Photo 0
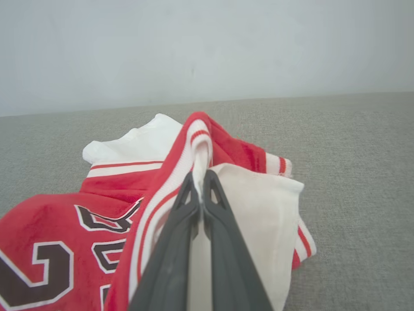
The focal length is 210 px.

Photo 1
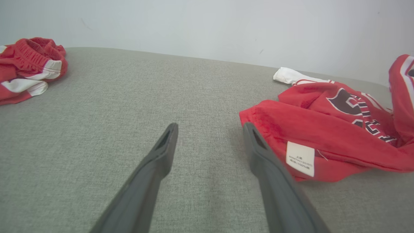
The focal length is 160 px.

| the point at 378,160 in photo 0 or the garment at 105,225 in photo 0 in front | garment at 105,225 in photo 0 |
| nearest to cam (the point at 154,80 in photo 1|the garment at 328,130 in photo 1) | garment at 328,130 in photo 1 |
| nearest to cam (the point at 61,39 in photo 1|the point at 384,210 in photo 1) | point at 384,210 in photo 1 |
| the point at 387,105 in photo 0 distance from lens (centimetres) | 28.7 |
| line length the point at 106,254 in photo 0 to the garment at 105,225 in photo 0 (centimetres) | 2.3 |
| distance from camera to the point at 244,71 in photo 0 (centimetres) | 45.4 |
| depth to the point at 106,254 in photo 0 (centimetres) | 15.0 |
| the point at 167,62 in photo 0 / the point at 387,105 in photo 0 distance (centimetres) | 40.0 |
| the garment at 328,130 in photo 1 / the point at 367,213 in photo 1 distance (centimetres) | 10.1 |
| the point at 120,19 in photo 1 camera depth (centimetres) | 50.3 |
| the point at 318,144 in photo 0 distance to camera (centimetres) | 23.9 |
